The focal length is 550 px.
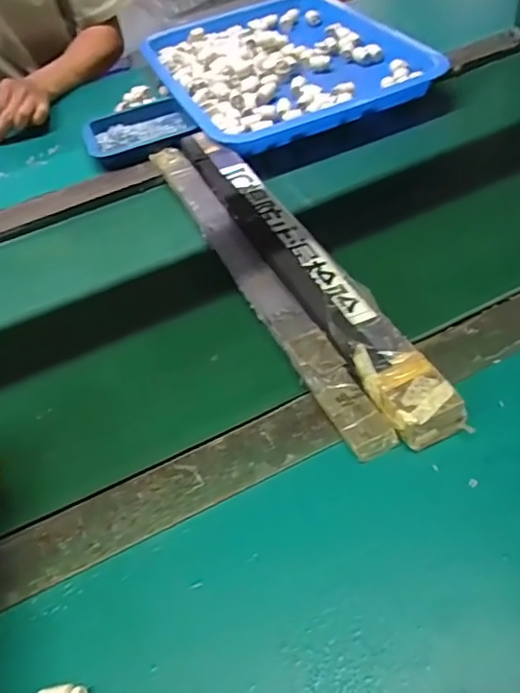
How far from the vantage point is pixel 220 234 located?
587 millimetres

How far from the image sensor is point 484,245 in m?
0.934

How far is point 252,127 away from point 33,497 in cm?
53.0

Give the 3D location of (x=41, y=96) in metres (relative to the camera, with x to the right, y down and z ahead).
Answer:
(-0.338, -0.387, 0.845)

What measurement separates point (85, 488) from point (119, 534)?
0.056 meters

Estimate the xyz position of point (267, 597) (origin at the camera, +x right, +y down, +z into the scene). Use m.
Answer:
(0.005, 0.163, 0.355)

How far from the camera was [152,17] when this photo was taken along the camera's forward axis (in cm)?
206.7

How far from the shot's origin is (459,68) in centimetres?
81.9

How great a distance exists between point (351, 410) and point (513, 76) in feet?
2.429

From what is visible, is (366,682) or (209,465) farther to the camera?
(209,465)

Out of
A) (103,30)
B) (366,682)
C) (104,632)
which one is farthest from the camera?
(103,30)

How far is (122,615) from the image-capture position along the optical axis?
35.6cm

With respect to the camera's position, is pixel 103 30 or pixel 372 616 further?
pixel 103 30

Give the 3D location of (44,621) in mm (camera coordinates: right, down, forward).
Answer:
(-141, 180, 358)

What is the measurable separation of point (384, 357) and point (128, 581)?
0.812ft

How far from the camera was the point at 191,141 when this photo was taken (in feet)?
2.295

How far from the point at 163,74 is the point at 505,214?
0.581 meters

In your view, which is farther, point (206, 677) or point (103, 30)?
point (103, 30)

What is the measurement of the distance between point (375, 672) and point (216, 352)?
27.8 cm

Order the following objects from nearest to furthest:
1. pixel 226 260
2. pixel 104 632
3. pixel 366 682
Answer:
pixel 366 682 < pixel 104 632 < pixel 226 260

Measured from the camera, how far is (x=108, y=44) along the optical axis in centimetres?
96.7

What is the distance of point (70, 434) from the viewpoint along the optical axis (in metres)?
0.460

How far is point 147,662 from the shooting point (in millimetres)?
336
